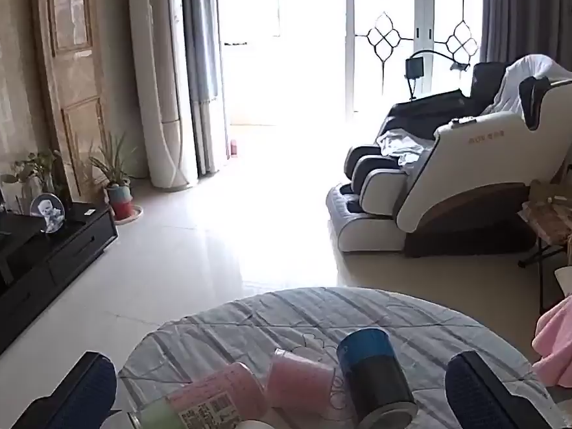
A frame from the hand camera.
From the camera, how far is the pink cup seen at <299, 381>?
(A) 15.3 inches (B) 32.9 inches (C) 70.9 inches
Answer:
A
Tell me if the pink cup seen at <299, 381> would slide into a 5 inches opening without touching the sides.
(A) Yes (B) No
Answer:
A
